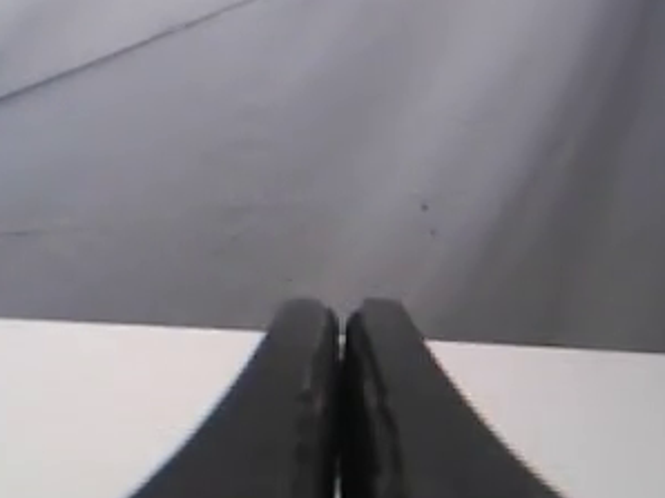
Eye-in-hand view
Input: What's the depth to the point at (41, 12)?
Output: 1.18 m
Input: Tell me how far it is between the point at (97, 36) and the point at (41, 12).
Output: 0.06 m
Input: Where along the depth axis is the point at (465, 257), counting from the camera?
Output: 1.30 m
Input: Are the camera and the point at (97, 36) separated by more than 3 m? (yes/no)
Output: no
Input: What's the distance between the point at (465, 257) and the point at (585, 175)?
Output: 0.17 m
